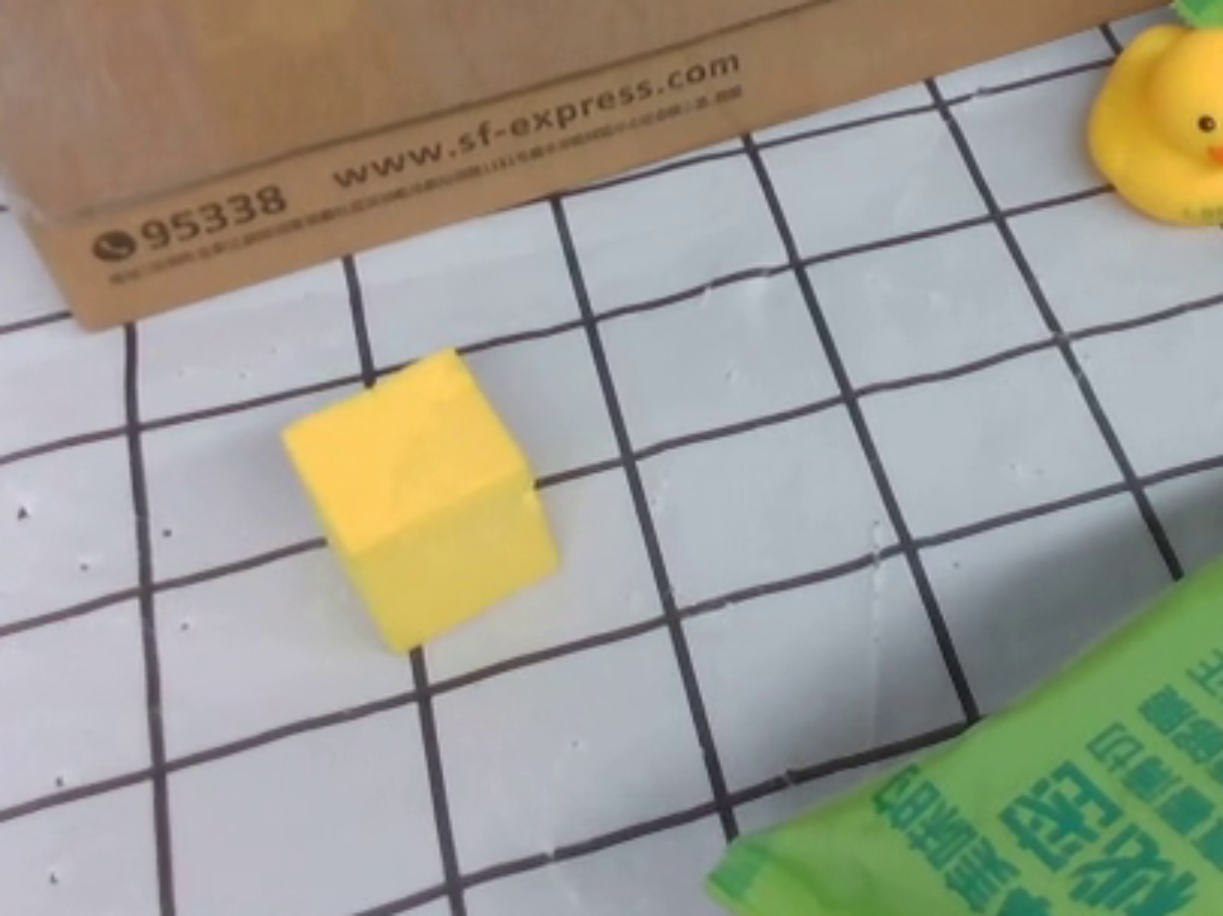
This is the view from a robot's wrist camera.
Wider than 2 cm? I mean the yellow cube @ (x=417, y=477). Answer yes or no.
yes
